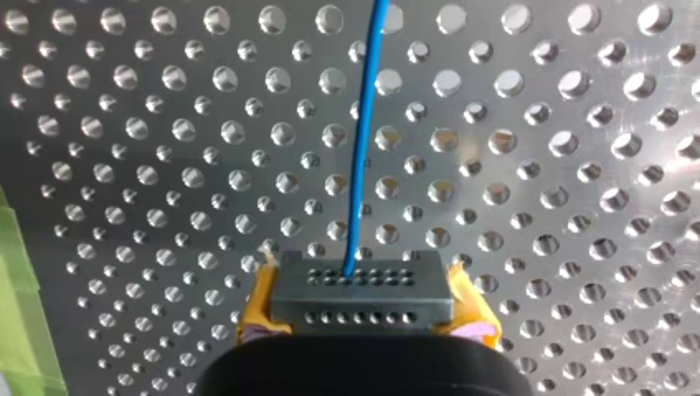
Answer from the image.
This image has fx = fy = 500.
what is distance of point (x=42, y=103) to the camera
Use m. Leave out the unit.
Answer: 0.201
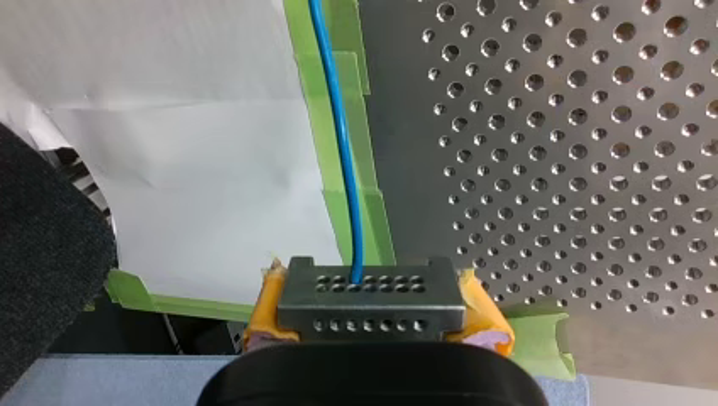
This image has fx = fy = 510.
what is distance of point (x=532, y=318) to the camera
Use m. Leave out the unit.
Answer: 0.348
